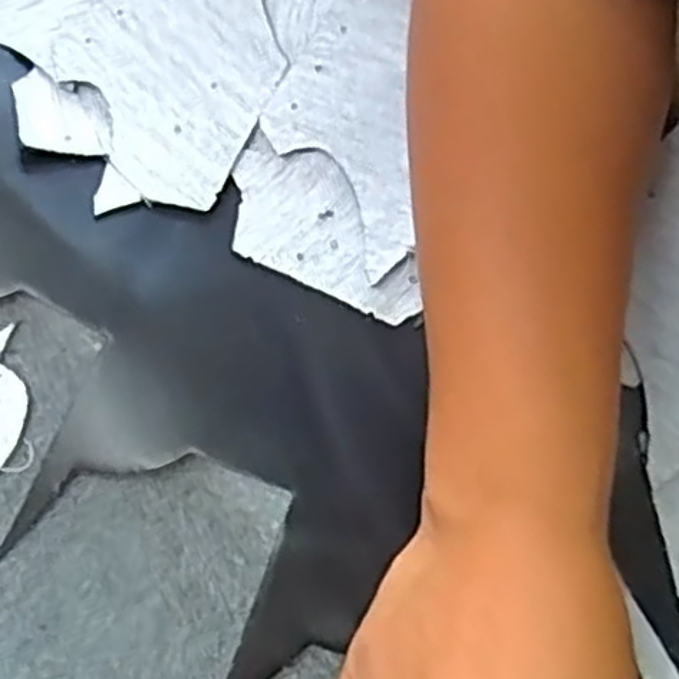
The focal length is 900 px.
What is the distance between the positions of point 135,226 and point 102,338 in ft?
0.17

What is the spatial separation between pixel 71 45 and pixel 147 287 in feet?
0.41

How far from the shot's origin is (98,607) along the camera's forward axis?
1.128 ft

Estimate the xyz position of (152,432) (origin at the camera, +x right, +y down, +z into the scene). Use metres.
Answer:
(-0.073, 0.035, 0.347)

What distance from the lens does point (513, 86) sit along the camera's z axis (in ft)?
0.95

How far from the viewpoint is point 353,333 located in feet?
1.22

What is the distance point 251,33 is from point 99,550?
0.751ft

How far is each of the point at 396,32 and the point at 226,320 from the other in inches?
5.68

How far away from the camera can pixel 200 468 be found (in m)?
0.35

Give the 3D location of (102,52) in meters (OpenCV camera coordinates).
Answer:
(-0.109, -0.132, 0.394)

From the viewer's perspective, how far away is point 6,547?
345 millimetres

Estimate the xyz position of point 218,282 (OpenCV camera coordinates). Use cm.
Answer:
(-5.2, -2.5, 37.6)

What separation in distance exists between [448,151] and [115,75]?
0.18 m

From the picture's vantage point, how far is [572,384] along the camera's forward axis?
0.973 ft

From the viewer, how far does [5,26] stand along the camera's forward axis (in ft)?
1.32

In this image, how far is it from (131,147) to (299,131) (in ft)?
0.25

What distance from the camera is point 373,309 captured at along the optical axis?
377 mm

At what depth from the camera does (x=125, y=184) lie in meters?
0.38
